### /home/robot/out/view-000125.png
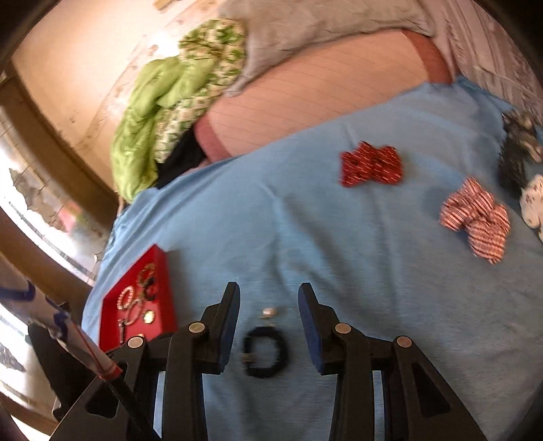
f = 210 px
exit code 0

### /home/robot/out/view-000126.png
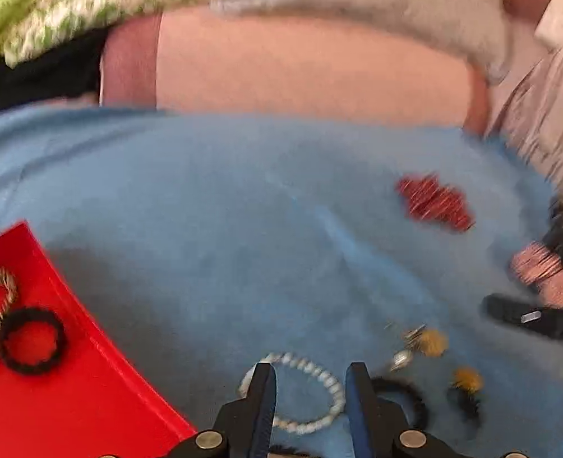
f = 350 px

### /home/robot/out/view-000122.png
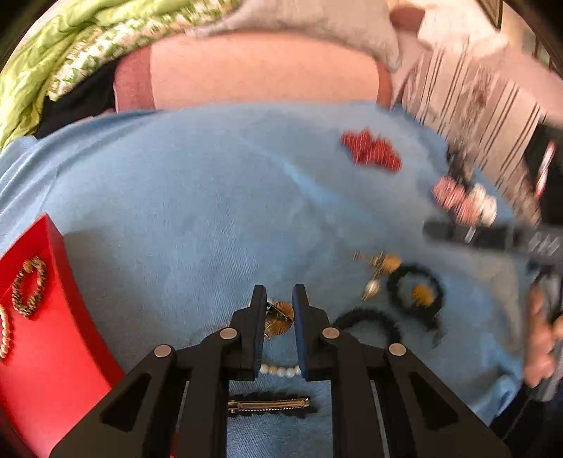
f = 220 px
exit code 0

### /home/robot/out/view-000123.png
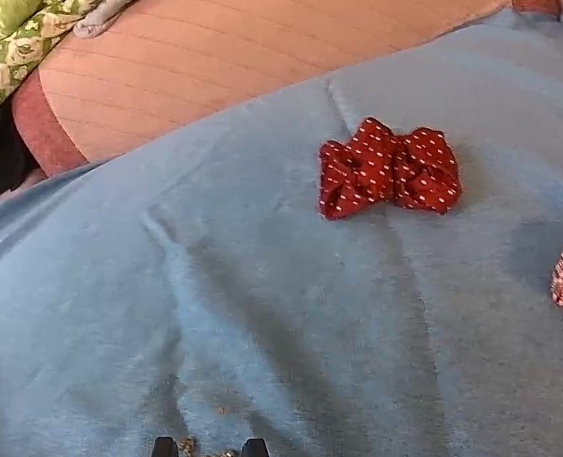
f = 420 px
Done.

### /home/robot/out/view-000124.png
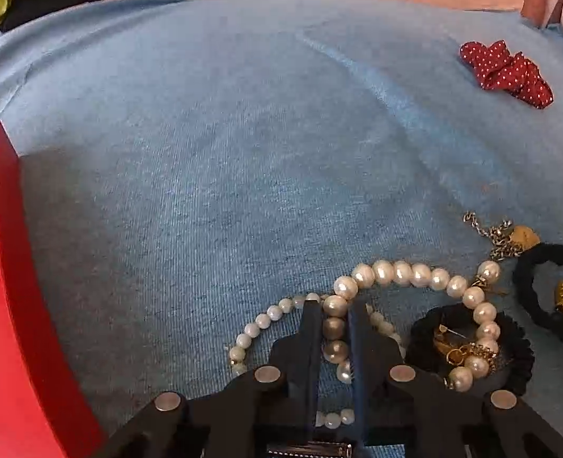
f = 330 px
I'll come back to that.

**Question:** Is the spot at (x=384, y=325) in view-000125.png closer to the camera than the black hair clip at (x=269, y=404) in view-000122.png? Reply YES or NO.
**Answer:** NO

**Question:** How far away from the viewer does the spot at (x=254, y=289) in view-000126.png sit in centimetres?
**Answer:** 26.2

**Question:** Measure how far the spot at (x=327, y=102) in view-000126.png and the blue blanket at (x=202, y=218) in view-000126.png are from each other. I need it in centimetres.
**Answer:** 37.4

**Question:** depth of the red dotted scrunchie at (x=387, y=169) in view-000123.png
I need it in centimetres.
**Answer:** 23.8

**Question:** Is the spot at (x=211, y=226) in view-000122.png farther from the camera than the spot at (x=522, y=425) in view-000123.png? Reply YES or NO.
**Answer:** YES

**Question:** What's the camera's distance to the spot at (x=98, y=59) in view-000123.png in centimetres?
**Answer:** 48.9

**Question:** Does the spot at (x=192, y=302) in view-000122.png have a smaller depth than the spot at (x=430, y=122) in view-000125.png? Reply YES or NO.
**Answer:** YES

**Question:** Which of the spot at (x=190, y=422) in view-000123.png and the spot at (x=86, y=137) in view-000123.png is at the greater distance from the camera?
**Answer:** spot at (x=86, y=137) in view-000123.png

